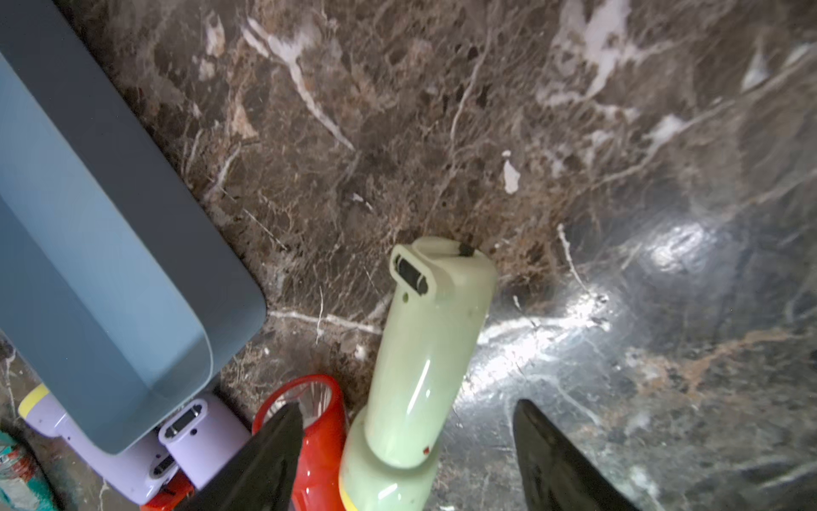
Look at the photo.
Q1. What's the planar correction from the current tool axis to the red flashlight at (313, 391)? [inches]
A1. left by 2 in and down by 2 in

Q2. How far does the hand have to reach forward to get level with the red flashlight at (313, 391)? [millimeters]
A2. about 56 mm

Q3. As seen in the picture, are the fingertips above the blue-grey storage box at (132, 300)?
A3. no

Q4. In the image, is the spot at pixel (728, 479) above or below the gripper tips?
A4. below

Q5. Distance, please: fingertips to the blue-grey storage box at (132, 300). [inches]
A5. about 9 in

